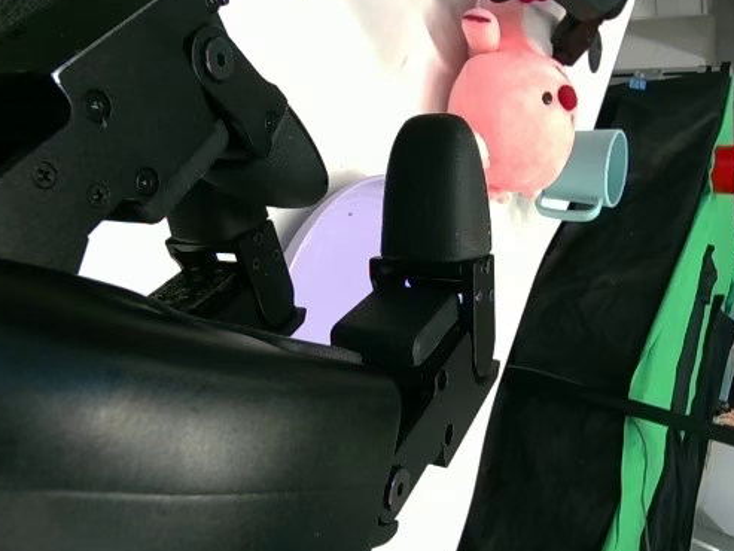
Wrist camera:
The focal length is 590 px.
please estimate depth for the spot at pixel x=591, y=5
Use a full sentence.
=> The z-distance from the camera to the spot at pixel x=591, y=5 is 349 millimeters.
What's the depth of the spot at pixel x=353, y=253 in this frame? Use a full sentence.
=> From where the picture was taken, the spot at pixel x=353, y=253 is about 423 millimeters away.
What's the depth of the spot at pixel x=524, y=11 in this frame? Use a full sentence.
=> The camera is separated from the spot at pixel x=524, y=11 by 453 millimeters.
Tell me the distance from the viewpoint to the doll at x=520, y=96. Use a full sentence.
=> The distance between the lens and the doll at x=520, y=96 is 432 millimeters.
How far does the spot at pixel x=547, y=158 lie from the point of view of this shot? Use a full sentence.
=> The spot at pixel x=547, y=158 appears at a camera distance of 452 millimeters.
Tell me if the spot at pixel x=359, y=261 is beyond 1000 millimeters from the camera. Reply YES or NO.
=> NO
